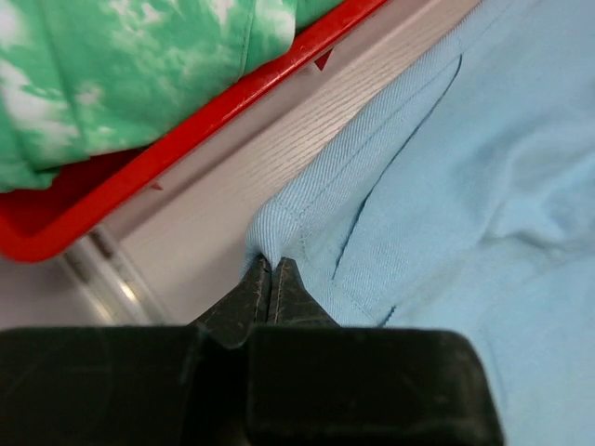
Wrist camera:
Looking at this photo, what's the depth of the surface at (243, 158) (mm)? 269 mm
Pick the farther one: the surface at (99, 163) or the surface at (277, 280). the surface at (99, 163)
How far does the surface at (514, 192) lie from the point of view of this shot (mm)? 262 mm
Is the surface at (335, 104) more distant from the camera than 400 mm? Reply YES or NO. NO
Quick one: depth of the surface at (422, 228) (mm)? 257 mm
